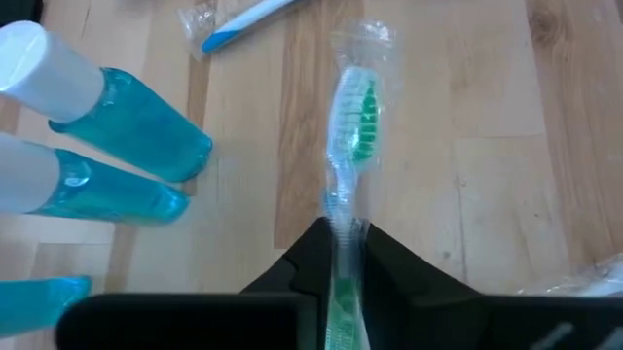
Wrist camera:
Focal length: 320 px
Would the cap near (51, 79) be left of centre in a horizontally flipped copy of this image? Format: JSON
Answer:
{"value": "no"}
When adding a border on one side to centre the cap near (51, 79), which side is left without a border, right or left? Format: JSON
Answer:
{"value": "right"}
